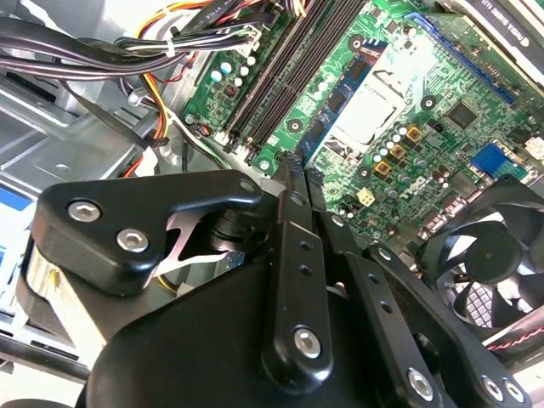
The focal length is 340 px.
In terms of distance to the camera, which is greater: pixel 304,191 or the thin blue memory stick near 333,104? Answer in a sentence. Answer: Given pixel 304,191 and the thin blue memory stick near 333,104, the farther one from the lens is the thin blue memory stick near 333,104.
